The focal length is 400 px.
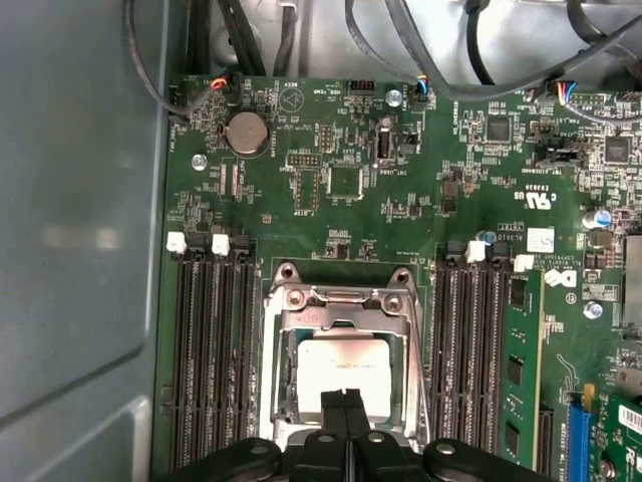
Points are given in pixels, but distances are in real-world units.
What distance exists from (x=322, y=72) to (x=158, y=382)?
0.584 feet

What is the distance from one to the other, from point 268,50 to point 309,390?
6.94 inches

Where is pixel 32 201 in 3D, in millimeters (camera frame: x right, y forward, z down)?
(-82, 113, -13)

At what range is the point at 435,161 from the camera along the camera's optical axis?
19.4cm

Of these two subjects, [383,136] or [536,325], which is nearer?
[536,325]

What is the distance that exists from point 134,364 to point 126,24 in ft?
0.467

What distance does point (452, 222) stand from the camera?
19.3 cm

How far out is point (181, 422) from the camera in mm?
192

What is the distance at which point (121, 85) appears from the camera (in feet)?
0.517

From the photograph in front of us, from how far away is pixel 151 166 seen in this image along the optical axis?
0.614ft

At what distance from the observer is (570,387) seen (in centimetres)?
19.1

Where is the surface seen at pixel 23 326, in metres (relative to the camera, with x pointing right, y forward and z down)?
(-0.084, 0.111, 0.023)

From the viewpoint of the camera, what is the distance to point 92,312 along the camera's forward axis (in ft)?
0.474

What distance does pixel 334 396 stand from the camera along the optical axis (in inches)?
5.83

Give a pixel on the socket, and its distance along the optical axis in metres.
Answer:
[342, 298], 0.187 metres

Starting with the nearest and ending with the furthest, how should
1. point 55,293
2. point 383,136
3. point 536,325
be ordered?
point 55,293 → point 536,325 → point 383,136

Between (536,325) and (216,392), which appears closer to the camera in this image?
(536,325)
